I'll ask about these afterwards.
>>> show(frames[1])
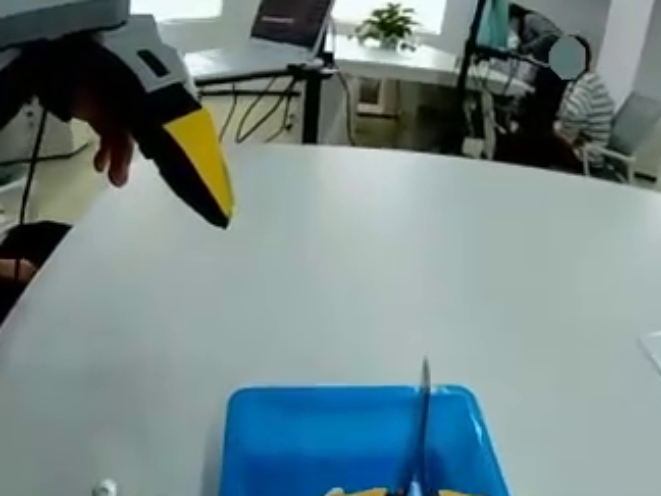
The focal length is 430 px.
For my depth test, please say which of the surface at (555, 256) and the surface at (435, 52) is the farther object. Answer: the surface at (435, 52)
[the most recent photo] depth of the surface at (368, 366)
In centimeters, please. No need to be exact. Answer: around 29 cm
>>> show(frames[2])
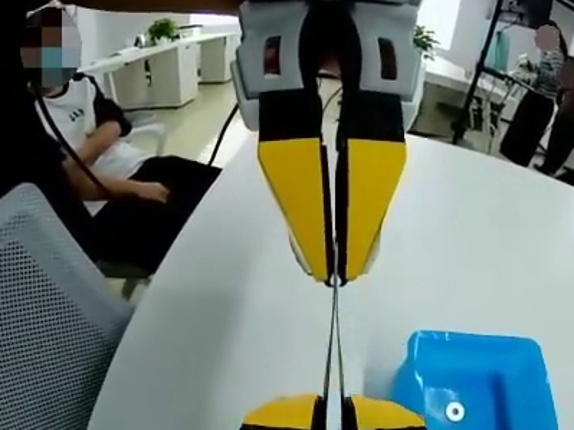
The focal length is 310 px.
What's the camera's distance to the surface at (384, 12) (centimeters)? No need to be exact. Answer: around 11 cm
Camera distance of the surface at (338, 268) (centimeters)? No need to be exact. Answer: around 10 cm
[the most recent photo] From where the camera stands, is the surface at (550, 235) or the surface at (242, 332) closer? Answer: the surface at (242, 332)
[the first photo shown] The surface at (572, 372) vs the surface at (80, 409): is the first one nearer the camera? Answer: no
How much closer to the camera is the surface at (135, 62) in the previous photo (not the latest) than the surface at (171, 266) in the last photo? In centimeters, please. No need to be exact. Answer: 14 cm
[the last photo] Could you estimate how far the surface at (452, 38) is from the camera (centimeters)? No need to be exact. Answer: around 320 cm
